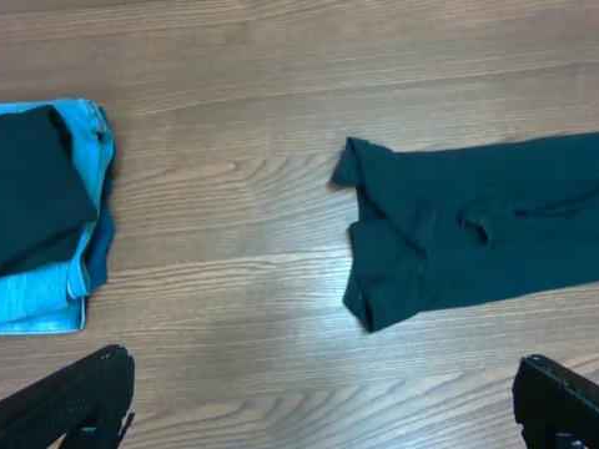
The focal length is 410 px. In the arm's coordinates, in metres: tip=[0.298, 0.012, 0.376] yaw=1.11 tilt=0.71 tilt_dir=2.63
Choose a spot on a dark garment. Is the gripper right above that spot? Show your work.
Dark garment: pixel (10, 207)
Spot straight below the gripper: (310, 336)
Offset right in the picture ≈ -0.288 m
Offset up in the picture ≈ 0.115 m
Picture right, in the arm's axes = (cos(yaw), sin(yaw)) = (cos(1.11), sin(1.11)) = (0.445, 0.896)
Picture up, in the arm's axes = (-sin(yaw), cos(yaw)) = (-0.896, 0.445)
Move = offset right * picture right + offset up * picture up = -0.288 * (0.445, 0.896) + 0.115 * (-0.896, 0.445) = (-0.231, -0.207) m
Goal = tip + move = (0.298, 0.012) + (-0.231, -0.207) = (0.067, -0.195) m
Distance to move = sqrt((-0.231)^2 + (-0.207)^2) = 0.310 m
Lined up (within 0.02 m)? 0.310 >= 0.02, so no
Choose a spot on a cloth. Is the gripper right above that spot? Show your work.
Cloth: pixel (24, 303)
Spot straight below the gripper: (310, 336)
Offset right in the picture ≈ -0.291 m
Offset up in the picture ≈ 0.028 m
Picture right, in the arm's axes = (cos(yaw), sin(yaw)) = (cos(1.11), sin(1.11)) = (0.445, 0.896)
Picture up, in the arm's axes = (-sin(yaw), cos(yaw)) = (-0.896, 0.445)
Move = offset right * picture right + offset up * picture up = -0.291 * (0.445, 0.896) + 0.028 * (-0.896, 0.445) = (-0.155, -0.248) m
Goal = tip + move = (0.298, 0.012) + (-0.155, -0.248) = (0.143, -0.236) m
Distance to move = sqrt((-0.155)^2 + (-0.248)^2) = 0.292 m
Lined up (within 0.02 m)? 0.292 >= 0.02, so no
